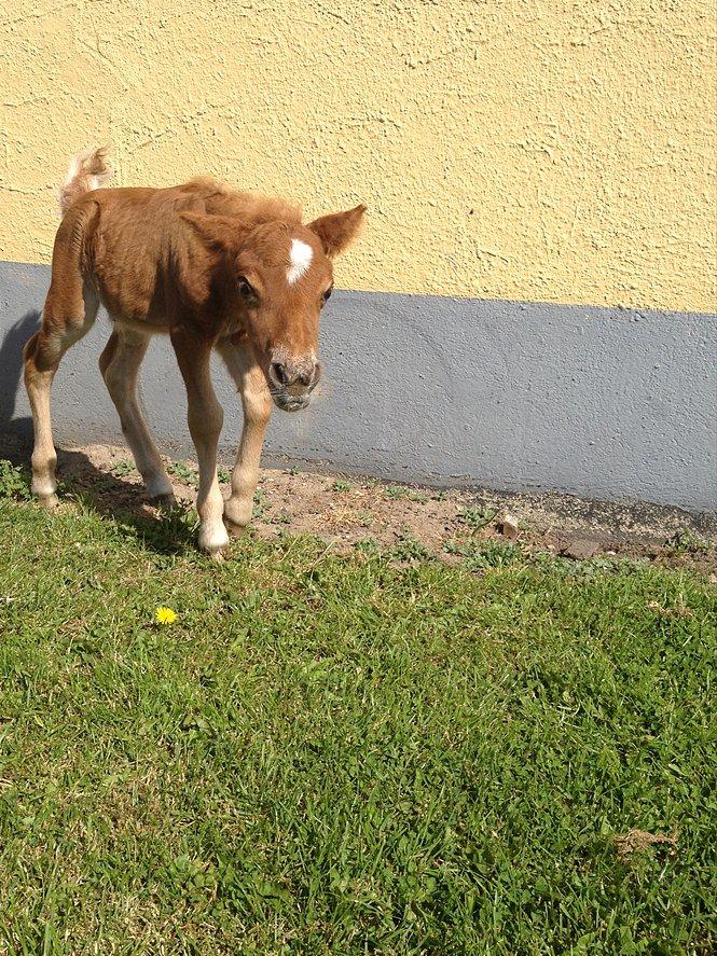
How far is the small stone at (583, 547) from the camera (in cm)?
456.6
